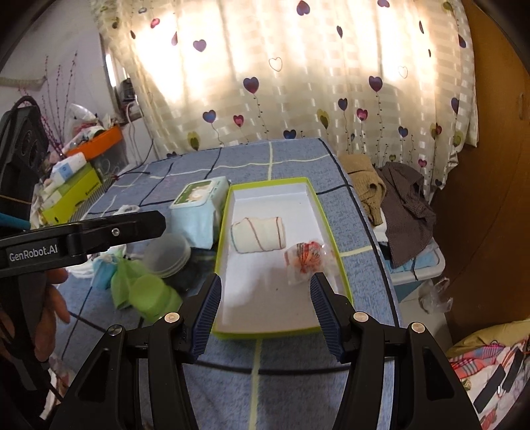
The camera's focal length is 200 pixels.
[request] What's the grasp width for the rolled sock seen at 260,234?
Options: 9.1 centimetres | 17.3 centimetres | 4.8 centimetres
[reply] 4.8 centimetres
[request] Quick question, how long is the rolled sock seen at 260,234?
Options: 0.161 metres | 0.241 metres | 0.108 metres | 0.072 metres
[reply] 0.072 metres
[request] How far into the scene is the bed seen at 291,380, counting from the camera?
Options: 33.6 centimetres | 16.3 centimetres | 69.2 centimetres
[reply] 16.3 centimetres
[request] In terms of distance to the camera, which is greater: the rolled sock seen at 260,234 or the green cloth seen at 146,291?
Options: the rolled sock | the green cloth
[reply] the rolled sock
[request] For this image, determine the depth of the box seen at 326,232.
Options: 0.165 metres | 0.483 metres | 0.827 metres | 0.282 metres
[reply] 0.282 metres
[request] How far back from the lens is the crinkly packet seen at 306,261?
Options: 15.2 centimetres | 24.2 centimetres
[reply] 24.2 centimetres
